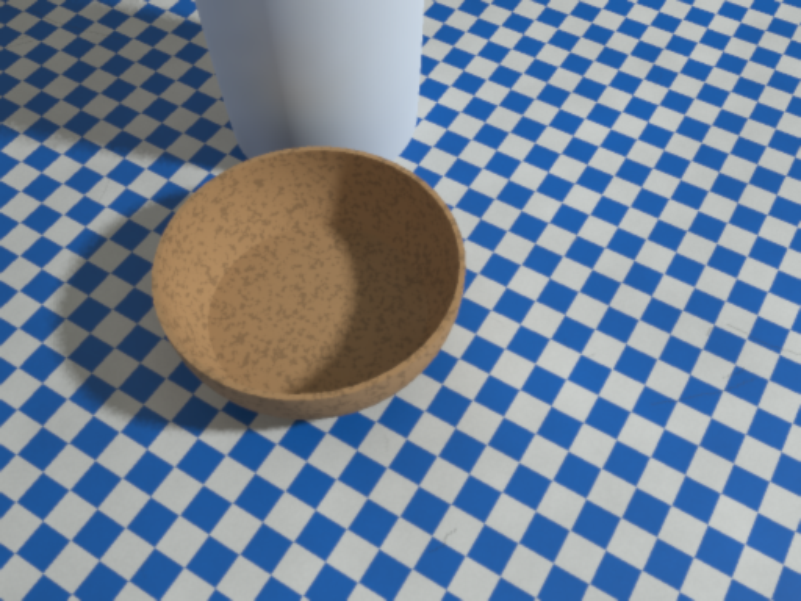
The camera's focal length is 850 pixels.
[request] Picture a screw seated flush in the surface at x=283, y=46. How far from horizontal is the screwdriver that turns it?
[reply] 1 degree
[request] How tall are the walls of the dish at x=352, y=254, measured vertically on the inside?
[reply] 2.7 cm
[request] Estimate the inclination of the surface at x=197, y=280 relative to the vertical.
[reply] 30 degrees
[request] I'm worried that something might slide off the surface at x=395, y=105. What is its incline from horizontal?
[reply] 88 degrees
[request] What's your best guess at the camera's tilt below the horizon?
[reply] 56 degrees
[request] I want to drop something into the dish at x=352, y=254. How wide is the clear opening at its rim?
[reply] 8.9 cm
